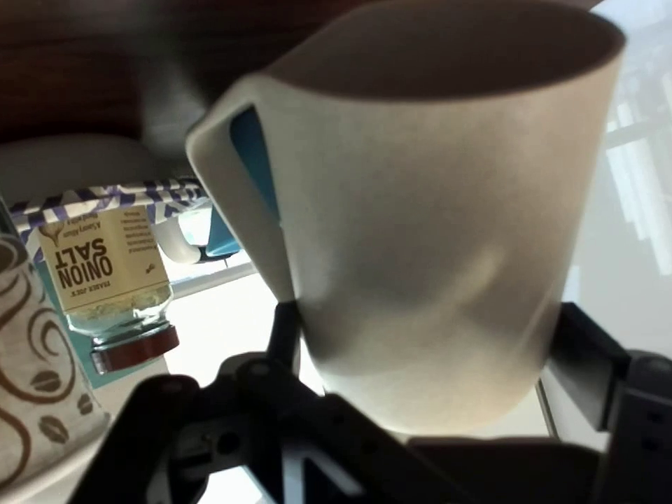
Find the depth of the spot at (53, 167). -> 21.2 cm
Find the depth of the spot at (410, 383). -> 13.8 cm
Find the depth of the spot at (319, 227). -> 12.0 cm
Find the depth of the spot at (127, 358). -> 25.4 cm
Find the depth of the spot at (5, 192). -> 20.2 cm
